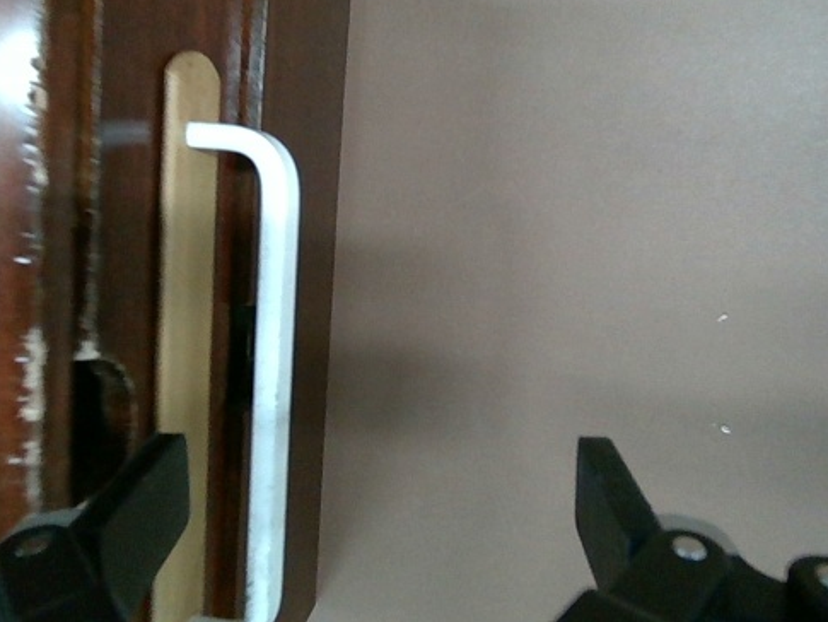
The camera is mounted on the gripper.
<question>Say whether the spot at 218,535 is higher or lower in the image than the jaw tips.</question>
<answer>In the image, the spot at 218,535 appears lower than the jaw tips.</answer>
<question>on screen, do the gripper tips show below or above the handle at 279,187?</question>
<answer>In the image, the gripper tips are below the handle at 279,187.</answer>
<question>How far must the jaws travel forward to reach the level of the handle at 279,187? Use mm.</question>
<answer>33 mm ahead.</answer>
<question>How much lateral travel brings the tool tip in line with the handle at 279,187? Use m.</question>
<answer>For the handle at 279,187: 0.031 m left.</answer>
